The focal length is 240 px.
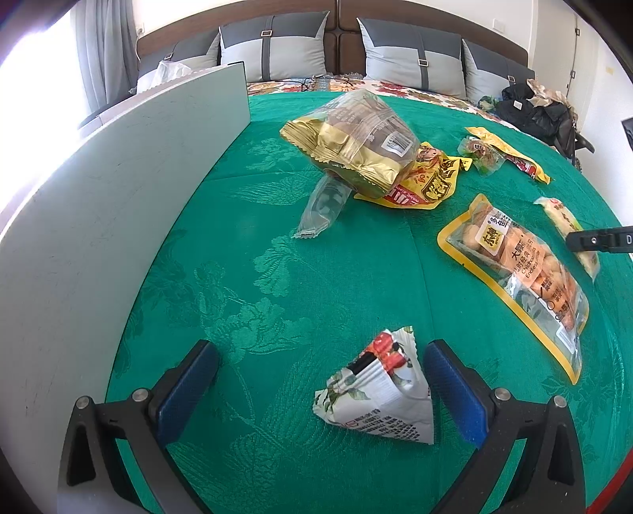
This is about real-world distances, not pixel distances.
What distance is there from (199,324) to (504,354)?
17.4 centimetres

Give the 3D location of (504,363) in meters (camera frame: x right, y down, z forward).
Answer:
(0.104, 0.051, 0.101)

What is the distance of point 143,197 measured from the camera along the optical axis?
12.7cm

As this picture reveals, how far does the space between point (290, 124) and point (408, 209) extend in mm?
107

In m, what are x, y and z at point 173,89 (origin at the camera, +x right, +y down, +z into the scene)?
(-0.114, -0.143, 0.123)

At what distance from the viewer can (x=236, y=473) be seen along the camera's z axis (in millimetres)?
76

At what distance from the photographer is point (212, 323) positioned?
121mm

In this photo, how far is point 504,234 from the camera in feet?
0.419

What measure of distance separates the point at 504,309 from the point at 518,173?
0.851ft

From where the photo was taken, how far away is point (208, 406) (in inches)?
3.73

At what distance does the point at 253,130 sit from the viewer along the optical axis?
0.922ft

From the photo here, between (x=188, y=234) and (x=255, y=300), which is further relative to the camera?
(x=188, y=234)

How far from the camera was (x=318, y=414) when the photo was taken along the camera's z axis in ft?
0.302

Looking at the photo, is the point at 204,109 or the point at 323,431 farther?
the point at 204,109

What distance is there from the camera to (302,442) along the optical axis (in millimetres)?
87

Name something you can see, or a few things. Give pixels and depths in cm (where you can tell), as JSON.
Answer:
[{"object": "long yellow packet", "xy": [423, 182], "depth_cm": 17.5}, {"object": "white board", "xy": [119, 222], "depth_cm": 10.8}, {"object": "gold bag", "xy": [352, 138], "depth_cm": 12.4}, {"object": "clear wrapper", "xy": [323, 206]}, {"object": "white triangular snack packet", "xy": [376, 399], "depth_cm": 7.6}]

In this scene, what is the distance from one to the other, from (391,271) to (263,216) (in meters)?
0.097

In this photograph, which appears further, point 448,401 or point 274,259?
point 274,259
